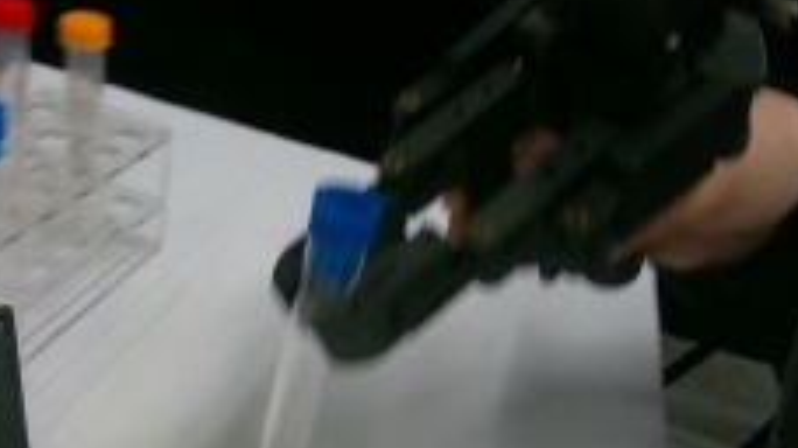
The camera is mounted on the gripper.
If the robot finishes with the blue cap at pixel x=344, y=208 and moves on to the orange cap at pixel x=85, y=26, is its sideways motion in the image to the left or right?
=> Left.
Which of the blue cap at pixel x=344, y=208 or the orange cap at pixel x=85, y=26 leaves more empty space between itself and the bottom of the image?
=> The orange cap.
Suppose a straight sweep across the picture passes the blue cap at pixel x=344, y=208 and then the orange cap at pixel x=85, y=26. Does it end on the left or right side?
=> Left.
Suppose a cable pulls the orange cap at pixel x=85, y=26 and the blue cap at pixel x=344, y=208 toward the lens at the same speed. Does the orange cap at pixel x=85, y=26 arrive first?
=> No.
